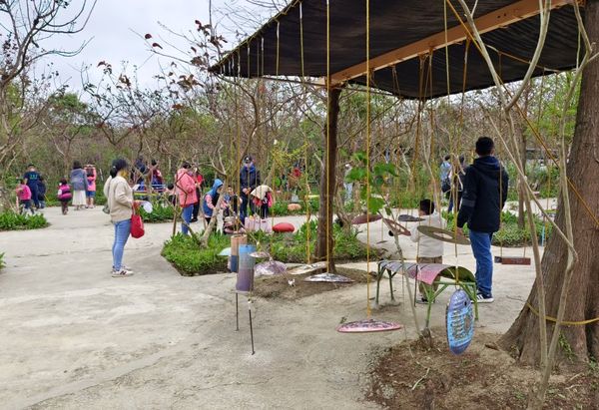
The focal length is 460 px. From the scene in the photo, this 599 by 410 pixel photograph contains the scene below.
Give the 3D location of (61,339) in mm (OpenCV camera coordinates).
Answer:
(-2006, 1135, 3906)

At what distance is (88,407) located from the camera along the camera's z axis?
2.77 metres

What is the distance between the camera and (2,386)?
306cm

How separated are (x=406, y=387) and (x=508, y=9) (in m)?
2.81

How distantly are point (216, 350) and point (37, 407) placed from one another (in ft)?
4.06

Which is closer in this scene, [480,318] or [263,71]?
[480,318]

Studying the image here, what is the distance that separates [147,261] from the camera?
7.20 m

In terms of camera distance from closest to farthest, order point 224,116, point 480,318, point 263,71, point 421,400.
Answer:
point 421,400 → point 480,318 → point 263,71 → point 224,116

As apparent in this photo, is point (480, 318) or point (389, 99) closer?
point (480, 318)

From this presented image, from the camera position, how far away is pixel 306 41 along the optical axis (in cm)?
413

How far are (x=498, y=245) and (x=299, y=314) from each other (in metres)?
5.23

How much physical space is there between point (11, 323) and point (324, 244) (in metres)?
3.45

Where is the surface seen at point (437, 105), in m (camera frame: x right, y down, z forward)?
(2.98, -2.15, 10.01)

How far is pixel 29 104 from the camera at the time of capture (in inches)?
528

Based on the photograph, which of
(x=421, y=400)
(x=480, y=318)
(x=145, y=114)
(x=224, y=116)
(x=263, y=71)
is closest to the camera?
(x=421, y=400)

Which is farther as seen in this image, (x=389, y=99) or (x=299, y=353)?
(x=389, y=99)

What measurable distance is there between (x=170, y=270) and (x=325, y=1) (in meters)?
4.61

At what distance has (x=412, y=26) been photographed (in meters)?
3.81

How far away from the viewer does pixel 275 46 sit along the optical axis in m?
4.24

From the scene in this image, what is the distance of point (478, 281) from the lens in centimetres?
470

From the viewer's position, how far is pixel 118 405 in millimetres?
2787

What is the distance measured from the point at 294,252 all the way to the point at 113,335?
11.5 feet

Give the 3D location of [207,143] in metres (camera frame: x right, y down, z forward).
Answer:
(-2.52, -1.69, 12.68)
